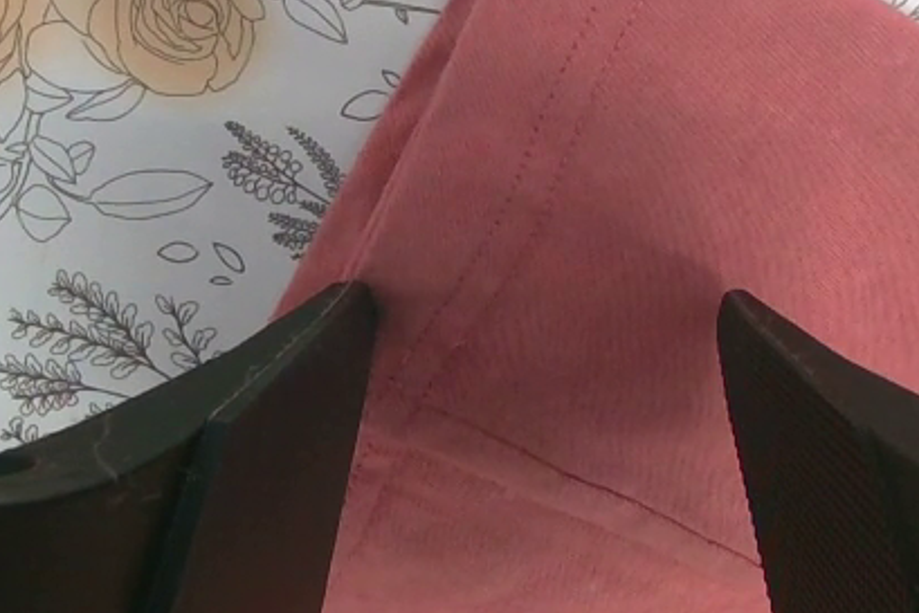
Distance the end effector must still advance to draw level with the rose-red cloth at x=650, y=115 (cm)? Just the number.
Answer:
2.1
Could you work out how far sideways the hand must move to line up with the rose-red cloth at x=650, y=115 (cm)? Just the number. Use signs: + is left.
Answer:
-1.8
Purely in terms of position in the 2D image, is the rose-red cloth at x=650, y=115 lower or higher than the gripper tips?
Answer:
higher
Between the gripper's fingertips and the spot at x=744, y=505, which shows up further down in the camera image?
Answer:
the spot at x=744, y=505
